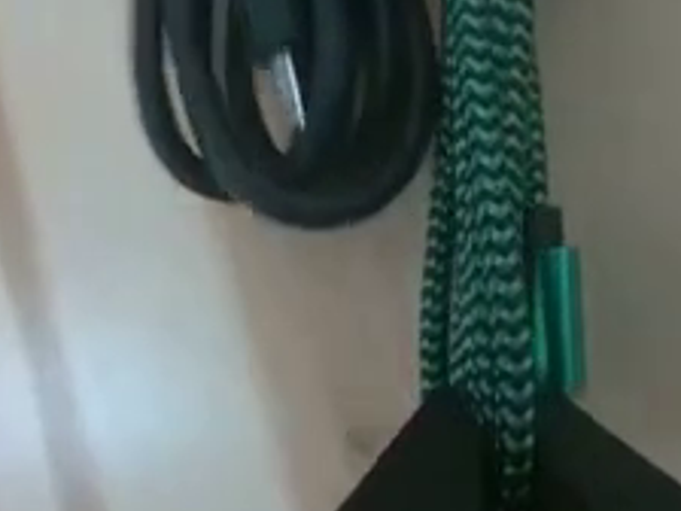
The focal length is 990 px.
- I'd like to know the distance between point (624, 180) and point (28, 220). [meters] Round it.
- Roughly 0.10 m.
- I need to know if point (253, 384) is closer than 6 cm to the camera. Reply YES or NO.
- NO
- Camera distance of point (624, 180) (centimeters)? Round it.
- Somewhere near 12 cm.
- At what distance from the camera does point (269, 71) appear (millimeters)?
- Depth: 119 mm.
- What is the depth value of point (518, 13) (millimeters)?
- 105 mm.
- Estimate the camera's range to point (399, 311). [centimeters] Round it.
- It's roughly 13 cm from the lens.
